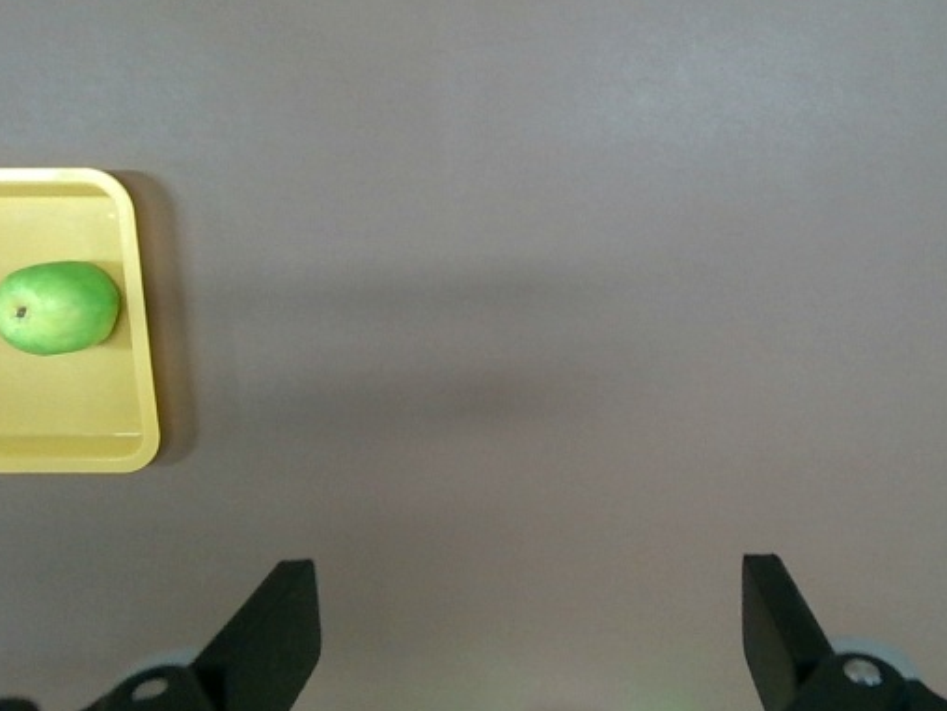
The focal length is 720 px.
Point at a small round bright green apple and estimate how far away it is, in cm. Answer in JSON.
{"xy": [54, 308], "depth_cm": 56.3}
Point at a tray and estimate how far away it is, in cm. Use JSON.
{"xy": [66, 411], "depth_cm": 64.8}
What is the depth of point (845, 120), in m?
0.588
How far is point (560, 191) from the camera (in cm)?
60.5
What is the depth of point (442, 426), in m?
0.646
